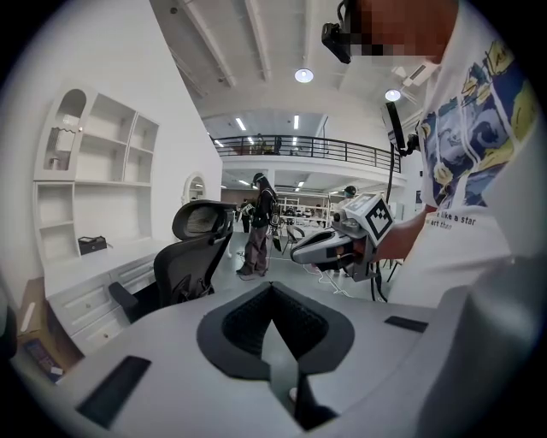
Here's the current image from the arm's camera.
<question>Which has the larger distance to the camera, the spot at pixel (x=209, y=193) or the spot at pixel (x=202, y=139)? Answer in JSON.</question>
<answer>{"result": "spot at pixel (x=209, y=193)"}</answer>
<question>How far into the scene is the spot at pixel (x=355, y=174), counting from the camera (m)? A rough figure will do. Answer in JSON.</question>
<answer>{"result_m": 3.8}</answer>
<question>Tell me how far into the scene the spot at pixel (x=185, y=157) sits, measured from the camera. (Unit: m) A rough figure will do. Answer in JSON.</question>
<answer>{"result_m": 1.5}</answer>
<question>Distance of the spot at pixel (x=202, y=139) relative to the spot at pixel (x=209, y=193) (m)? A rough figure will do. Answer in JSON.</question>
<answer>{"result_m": 1.0}</answer>
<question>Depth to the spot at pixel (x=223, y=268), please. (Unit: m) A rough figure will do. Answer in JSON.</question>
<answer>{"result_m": 2.0}</answer>
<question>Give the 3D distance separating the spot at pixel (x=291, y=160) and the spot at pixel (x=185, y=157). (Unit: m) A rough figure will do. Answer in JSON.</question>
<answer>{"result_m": 3.3}</answer>
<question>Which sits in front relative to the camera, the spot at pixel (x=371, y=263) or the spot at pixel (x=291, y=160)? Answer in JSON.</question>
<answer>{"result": "spot at pixel (x=371, y=263)"}</answer>
